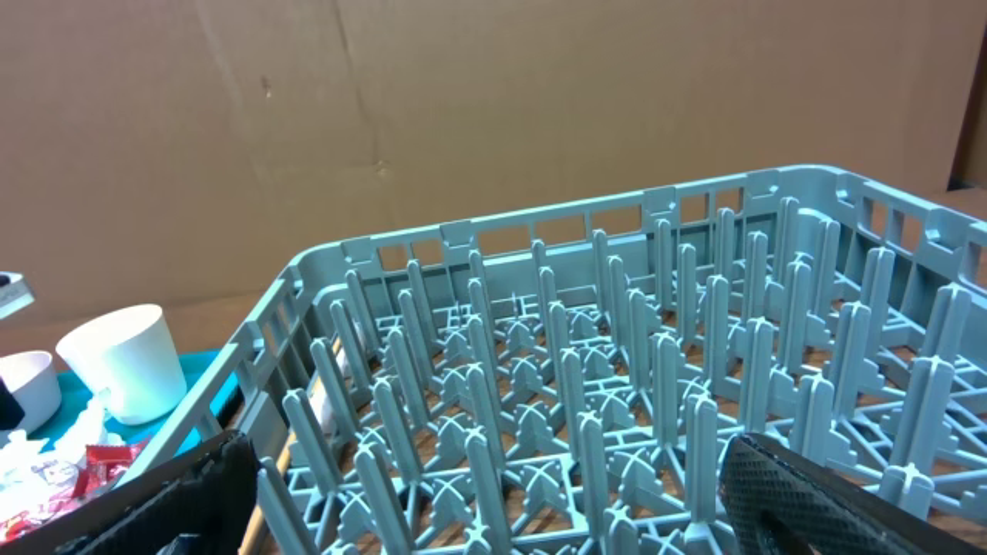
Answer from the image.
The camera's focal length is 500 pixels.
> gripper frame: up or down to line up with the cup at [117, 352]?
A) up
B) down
B
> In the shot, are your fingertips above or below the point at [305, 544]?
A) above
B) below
A
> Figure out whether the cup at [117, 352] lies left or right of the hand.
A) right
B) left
B
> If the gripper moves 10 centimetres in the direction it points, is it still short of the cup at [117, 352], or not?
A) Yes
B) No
A
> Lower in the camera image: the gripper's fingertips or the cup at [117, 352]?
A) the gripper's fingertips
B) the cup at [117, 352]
A
